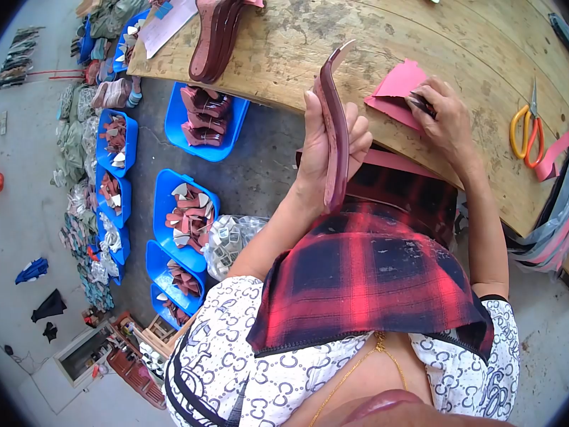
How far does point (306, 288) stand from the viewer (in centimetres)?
18.1

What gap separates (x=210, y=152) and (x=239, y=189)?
0.891 feet

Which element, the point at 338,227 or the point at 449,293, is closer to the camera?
the point at 449,293

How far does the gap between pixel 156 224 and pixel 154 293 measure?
0.873 m

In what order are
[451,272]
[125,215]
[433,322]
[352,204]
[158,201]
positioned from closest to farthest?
[433,322] → [451,272] → [352,204] → [158,201] → [125,215]

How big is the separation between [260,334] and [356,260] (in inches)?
4.29

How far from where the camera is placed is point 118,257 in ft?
5.827

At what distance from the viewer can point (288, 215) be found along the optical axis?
30.0 centimetres

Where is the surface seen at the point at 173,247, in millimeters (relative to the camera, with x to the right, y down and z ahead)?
(-785, 244, 1395)

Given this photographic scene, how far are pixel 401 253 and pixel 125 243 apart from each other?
7.369ft

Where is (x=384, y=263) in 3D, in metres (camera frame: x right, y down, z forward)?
(0.091, 0.046, 0.182)

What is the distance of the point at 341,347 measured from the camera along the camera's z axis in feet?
0.438

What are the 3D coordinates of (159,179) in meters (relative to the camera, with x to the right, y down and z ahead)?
(-0.776, -0.209, 1.193)

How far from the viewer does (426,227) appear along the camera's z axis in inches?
14.46

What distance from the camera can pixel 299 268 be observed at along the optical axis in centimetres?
20.9

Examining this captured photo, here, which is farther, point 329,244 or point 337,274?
point 329,244

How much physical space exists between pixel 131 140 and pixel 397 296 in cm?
172.1

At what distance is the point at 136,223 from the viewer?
65.09 inches

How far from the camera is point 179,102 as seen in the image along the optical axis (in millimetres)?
971

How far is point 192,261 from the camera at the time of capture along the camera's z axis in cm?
135.8

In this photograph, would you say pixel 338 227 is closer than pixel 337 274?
No

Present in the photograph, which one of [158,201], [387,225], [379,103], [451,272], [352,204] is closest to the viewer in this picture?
[451,272]

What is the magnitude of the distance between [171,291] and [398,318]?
1952 mm
